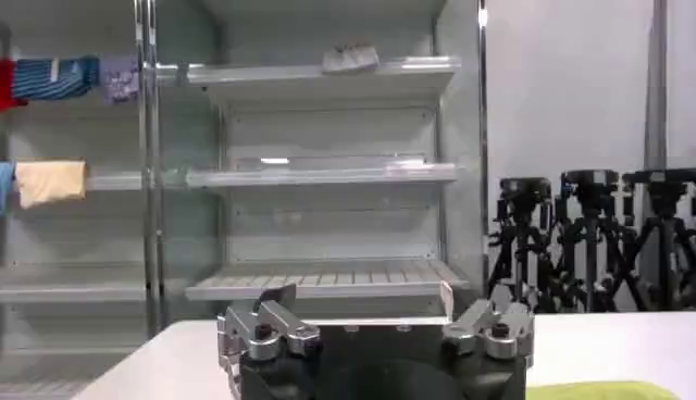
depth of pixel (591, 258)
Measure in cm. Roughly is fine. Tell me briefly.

The z-distance from the camera to pixel (591, 258) is 127 cm.

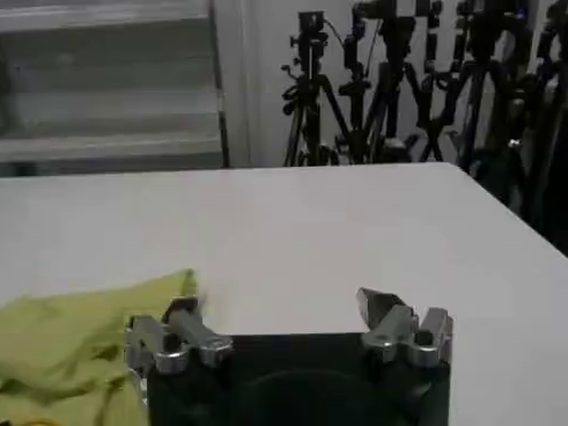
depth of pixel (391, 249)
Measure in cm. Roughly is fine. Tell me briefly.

The z-distance from the camera to pixel (391, 249) is 42 cm.

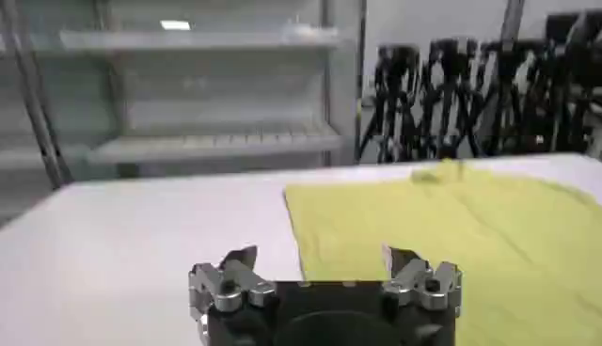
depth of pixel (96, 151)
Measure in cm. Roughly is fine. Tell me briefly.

The z-distance from the camera to pixel (96, 151) is 107 cm.

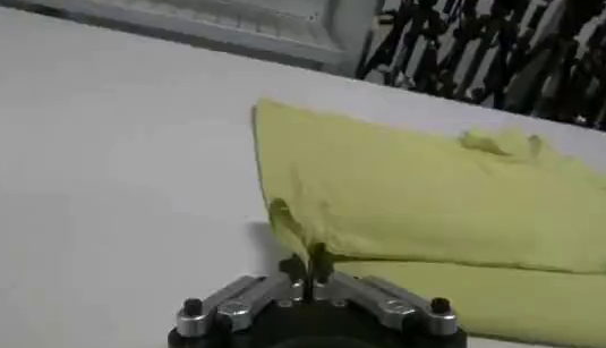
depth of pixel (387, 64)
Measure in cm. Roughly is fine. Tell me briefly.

The z-distance from the camera to pixel (387, 64) is 131 cm.

